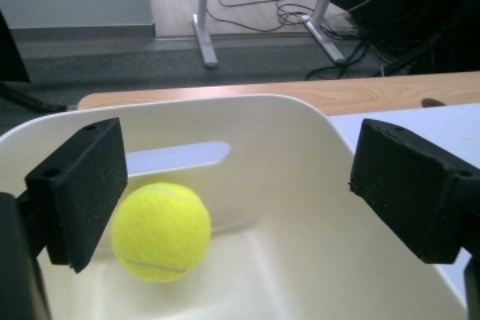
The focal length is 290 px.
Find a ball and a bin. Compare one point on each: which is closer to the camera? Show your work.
Ball: pixel (162, 232), depth ≈ 19.0 cm
Bin: pixel (206, 103), depth ≈ 17.0 cm
Depths: 17.0 < 19.0
Answer: bin
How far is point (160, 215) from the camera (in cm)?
19.1
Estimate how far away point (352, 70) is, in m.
1.73
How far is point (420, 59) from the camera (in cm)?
139.4
